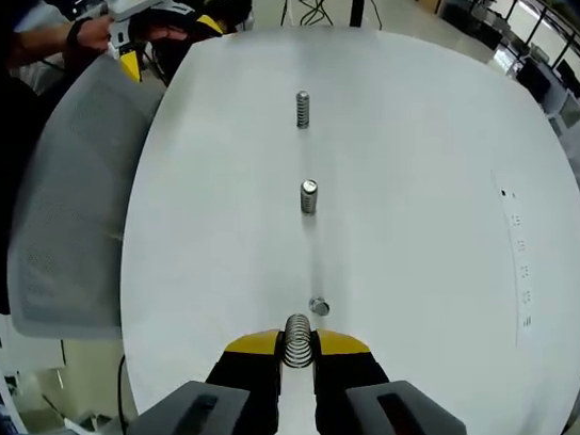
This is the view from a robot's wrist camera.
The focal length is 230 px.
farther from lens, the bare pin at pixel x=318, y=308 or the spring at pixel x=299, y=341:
The bare pin.
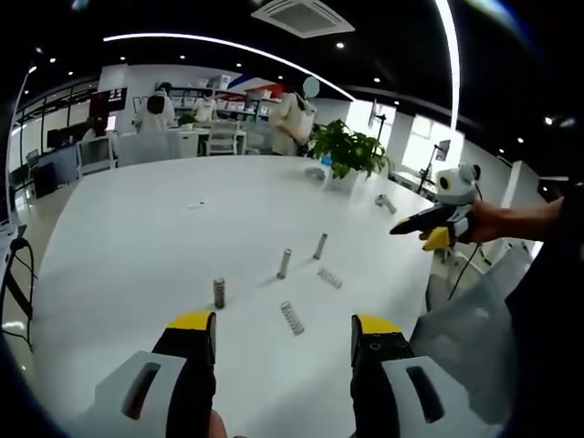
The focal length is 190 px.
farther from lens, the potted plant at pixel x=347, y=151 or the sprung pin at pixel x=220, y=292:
The potted plant.
